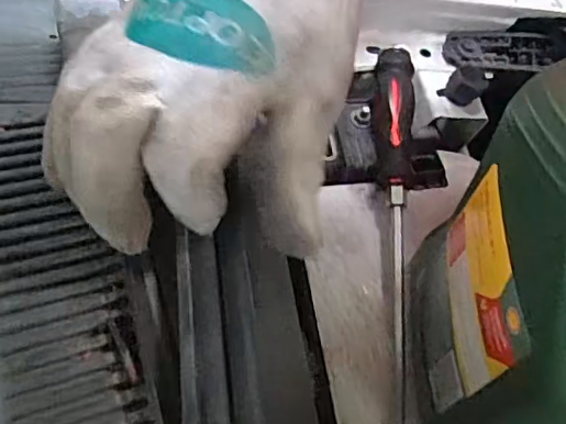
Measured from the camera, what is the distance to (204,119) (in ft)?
0.702

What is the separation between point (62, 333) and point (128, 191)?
0.206 ft

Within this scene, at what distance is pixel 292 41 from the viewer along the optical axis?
0.752 feet

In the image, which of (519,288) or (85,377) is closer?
(519,288)

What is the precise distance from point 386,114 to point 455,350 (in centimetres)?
16.7

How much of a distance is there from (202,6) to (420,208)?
0.670 ft

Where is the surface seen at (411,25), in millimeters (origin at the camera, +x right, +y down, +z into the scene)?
(92, -134, 430)

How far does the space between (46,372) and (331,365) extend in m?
0.142

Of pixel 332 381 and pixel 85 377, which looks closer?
pixel 85 377

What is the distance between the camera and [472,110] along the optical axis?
15.47 inches

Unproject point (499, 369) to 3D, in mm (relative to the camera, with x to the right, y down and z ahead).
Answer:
(74, 53, 221)

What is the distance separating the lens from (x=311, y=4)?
23.4 cm

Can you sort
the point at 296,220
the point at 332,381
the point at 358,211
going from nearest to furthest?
1. the point at 296,220
2. the point at 332,381
3. the point at 358,211

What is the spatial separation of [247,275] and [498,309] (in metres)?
0.101

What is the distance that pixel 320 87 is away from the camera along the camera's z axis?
243mm

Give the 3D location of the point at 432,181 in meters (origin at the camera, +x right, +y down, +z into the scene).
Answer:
(0.091, -0.019, 0.379)

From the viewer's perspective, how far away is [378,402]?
1.047 feet

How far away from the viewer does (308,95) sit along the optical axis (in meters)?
0.242

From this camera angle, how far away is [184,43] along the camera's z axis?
218 millimetres

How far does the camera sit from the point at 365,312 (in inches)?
13.48

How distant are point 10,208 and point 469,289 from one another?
0.637 ft

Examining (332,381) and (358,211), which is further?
(358,211)

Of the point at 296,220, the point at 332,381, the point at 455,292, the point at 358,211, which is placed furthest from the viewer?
the point at 358,211
